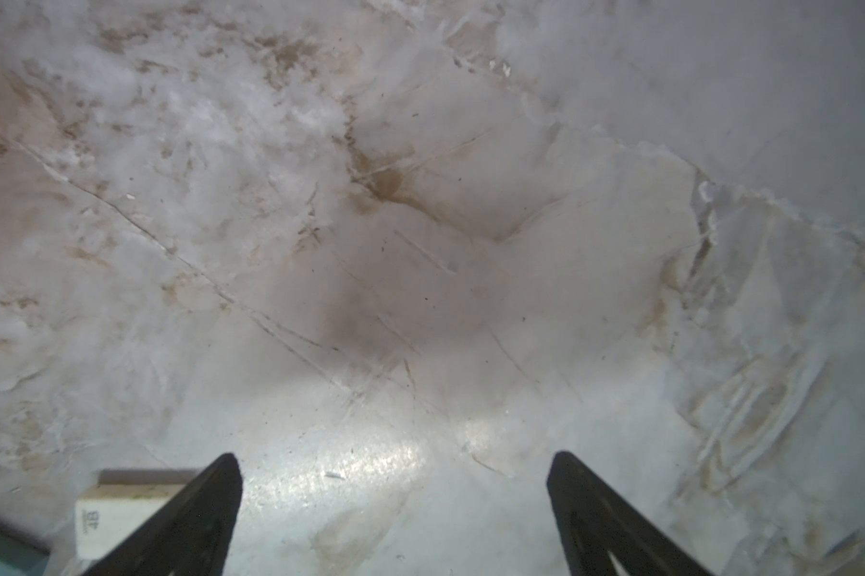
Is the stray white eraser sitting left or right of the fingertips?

Left.

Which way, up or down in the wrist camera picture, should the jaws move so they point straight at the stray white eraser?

Down.

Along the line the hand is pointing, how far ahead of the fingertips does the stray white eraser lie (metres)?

0.015 m.

